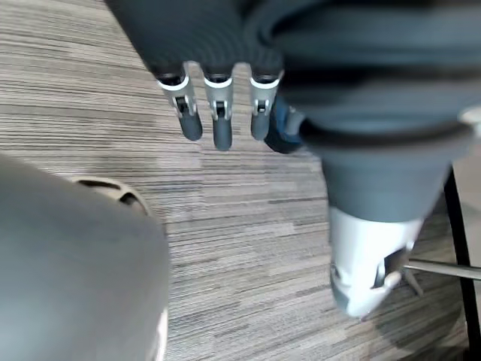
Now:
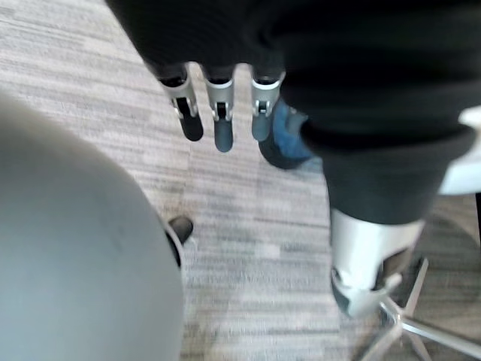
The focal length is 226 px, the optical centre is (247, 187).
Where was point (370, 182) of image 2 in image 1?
on the gripper
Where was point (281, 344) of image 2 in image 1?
[308, 303]
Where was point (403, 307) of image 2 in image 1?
hidden
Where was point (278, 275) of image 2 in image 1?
[296, 247]
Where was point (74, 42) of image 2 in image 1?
[57, 50]
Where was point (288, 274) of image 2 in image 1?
[303, 245]
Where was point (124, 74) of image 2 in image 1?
[118, 79]
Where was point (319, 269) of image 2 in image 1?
[327, 235]
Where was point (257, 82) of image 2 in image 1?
on the gripper
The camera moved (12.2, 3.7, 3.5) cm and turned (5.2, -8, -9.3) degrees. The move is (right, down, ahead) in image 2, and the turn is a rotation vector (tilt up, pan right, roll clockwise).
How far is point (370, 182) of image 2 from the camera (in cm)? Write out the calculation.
In image 1: it moves with the camera, so can't triangulate
Depth: about 5.3 cm
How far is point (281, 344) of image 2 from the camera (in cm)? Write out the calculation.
In image 1: (308, 303)
Lens distortion: small
With the camera's turn undone = (308, 303) rotated by (-5.2, 8, 9.3) degrees = (324, 348)
Parallax in x = 324 - 281 = 43 px
Pixels from centre = 324 - 247 = 77 px
Depth = (focal length * move right - pixels from centre * move ahead) / parallax = (226 * 12.2 - 77 * 3.5) / 43 = (2757.2 - 269.5) / 43 = 2487.7 / 43 = 57.9 cm
